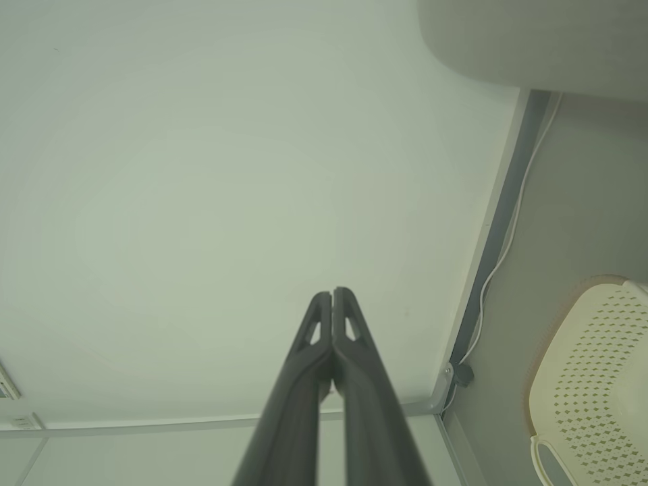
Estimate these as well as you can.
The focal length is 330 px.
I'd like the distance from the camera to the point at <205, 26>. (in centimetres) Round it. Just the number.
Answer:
57
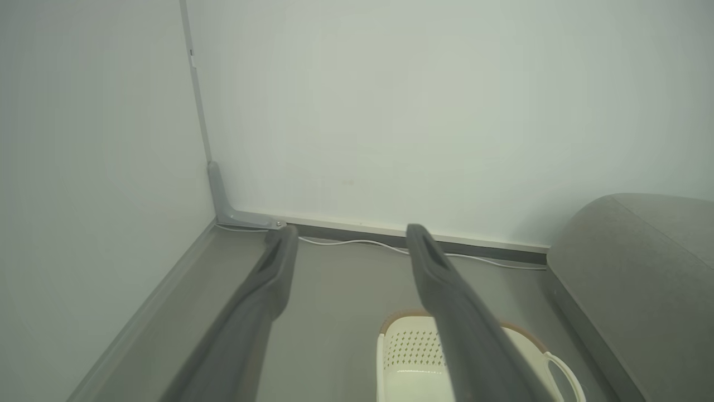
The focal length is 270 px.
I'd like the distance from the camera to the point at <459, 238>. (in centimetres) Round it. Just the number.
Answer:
86
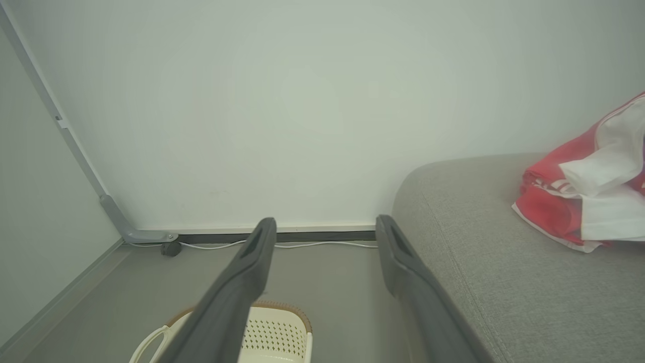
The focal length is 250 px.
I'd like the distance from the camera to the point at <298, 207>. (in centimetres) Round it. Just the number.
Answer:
83
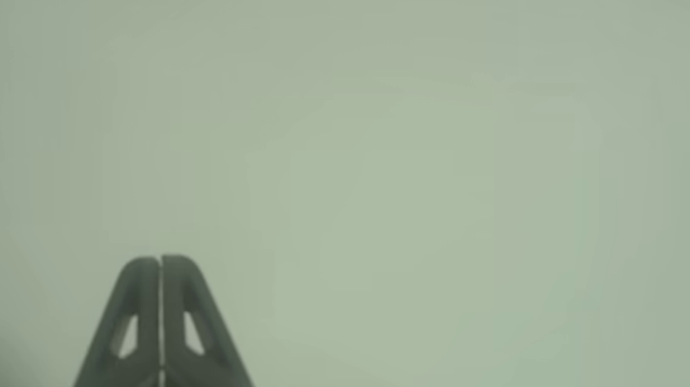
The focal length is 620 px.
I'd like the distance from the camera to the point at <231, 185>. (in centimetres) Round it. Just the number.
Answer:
75
